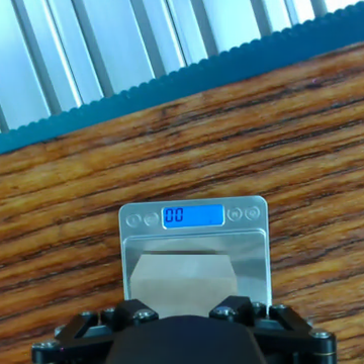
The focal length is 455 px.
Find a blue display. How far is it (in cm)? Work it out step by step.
Location: (193, 214)
Opposite edges: (163, 217), (223, 214)
Size in pixels = sqrt((223 - 163)**2 + (217 - 214)**2) = 60 px
Actual size ~ 4.3 cm
Distance from the camera = focal length * actual size / size in pixels = 455 * 4.3 / 60 = 32.6 cm
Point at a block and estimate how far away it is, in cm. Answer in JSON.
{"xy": [182, 275], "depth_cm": 24.0}
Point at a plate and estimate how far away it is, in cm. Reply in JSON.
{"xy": [252, 252], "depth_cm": 32.3}
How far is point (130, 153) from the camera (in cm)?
33.0
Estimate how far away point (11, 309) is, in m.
0.340
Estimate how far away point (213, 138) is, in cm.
32.9
